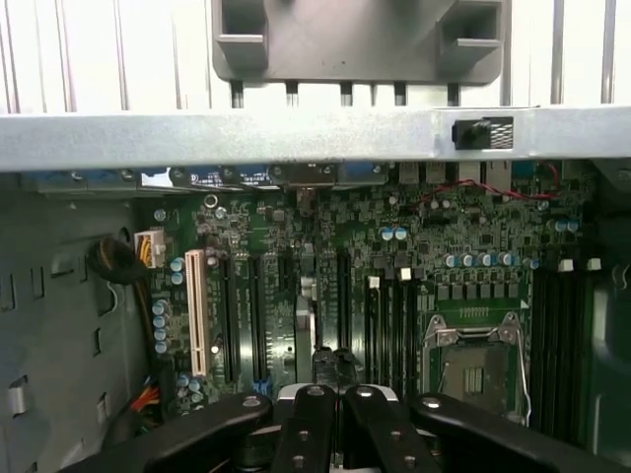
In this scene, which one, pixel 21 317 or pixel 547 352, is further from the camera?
pixel 547 352

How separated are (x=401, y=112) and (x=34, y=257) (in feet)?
0.531

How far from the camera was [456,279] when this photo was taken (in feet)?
0.917

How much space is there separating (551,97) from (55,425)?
374 mm

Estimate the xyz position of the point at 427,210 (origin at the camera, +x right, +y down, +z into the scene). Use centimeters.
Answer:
(7.9, -2.2, 27.3)

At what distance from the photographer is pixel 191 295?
0.855 feet

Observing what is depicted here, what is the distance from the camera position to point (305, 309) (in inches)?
8.52

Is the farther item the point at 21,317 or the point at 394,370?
the point at 394,370

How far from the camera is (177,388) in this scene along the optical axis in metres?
0.273

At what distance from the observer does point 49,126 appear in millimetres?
115

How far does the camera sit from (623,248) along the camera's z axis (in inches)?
10.21

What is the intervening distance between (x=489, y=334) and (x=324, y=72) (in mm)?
225

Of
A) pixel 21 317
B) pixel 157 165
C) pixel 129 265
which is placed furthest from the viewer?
pixel 129 265

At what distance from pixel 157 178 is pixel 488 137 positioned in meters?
0.128

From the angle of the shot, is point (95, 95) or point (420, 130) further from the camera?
point (95, 95)

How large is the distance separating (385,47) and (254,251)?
0.571 ft

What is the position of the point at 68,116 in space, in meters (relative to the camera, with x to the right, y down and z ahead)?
(-0.074, -0.037, 0.115)

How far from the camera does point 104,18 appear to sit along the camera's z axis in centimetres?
27.0

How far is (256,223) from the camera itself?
0.889 feet

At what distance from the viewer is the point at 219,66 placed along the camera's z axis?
0.274 m

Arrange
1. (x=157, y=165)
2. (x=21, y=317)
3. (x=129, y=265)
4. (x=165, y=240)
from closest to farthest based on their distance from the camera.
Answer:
(x=157, y=165)
(x=21, y=317)
(x=129, y=265)
(x=165, y=240)

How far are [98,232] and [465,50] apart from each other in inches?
9.93

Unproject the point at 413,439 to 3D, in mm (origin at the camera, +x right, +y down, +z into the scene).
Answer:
(21, 42, 81)
